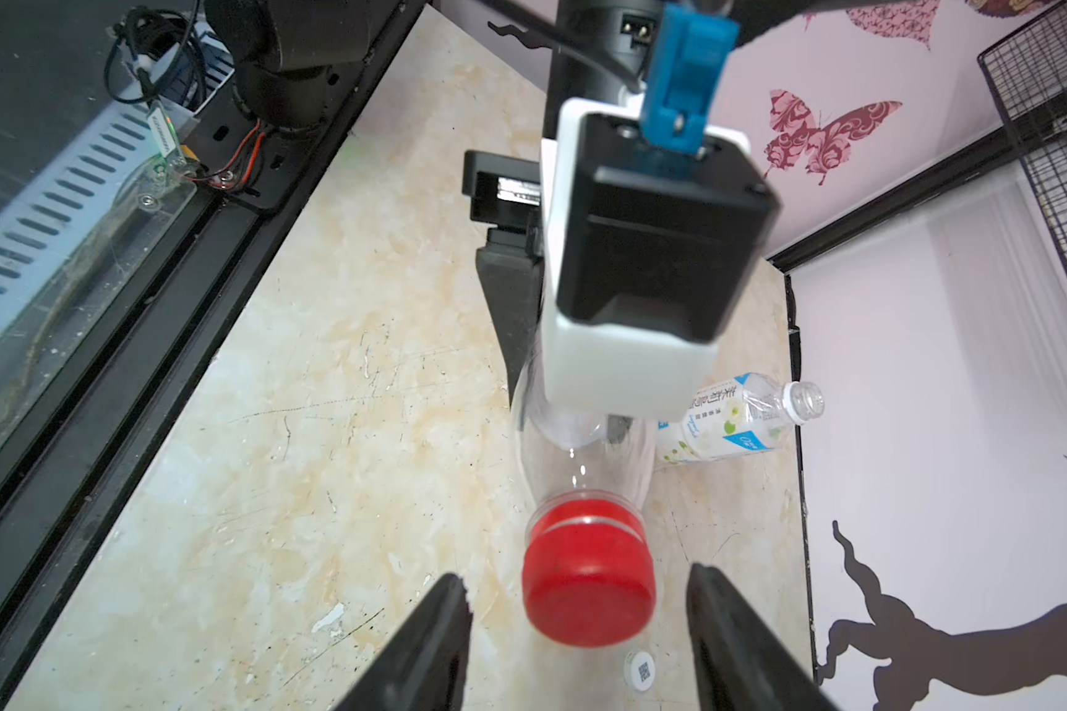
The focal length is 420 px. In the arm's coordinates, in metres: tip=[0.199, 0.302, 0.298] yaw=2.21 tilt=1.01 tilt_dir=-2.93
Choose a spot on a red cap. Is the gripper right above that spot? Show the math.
Red cap: at (588, 590)
Where the gripper would land: (581, 592)
Offset right in the picture ≈ -0.002 m
Offset up in the picture ≈ 0.001 m
Picture right, in the arm's axes = (cos(yaw), sin(yaw)) = (cos(2.21), sin(2.21)) = (-0.597, 0.803)
Picture up, in the arm's axes = (-sin(yaw), cos(yaw)) = (-0.803, -0.597)
Move = offset right × picture right + offset up × picture up = -0.002 × (-0.597, 0.803) + 0.001 × (-0.803, -0.597) = (0.000, -0.002) m
Goal = tip + move = (0.199, 0.302) + (0.000, -0.002) = (0.199, 0.300) m
Length of the move = √(0.000² + (-0.002)²) = 0.002 m
Lined up (within 0.02 m)? 0.002 < 0.02, so yes
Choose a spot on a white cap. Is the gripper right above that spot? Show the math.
White cap: at (641, 671)
Where the gripper would land: (581, 592)
Offset right in the picture ≈ 0.253 m
Offset up in the picture ≈ -0.089 m
Picture right, in the arm's axes = (cos(yaw), sin(yaw)) = (cos(2.21), sin(2.21)) = (-0.597, 0.803)
Picture up, in the arm's axes = (-sin(yaw), cos(yaw)) = (-0.803, -0.597)
Move = offset right × picture right + offset up × picture up = 0.253 × (-0.597, 0.803) + (-0.089) × (-0.803, -0.597) = (-0.080, 0.256) m
Goal = tip + move = (0.199, 0.302) + (-0.080, 0.256) = (0.119, 0.558) m
Length of the move = √((-0.080)² + 0.256²) = 0.268 m
Lined up (within 0.02 m)? 0.268 ≥ 0.02, so no
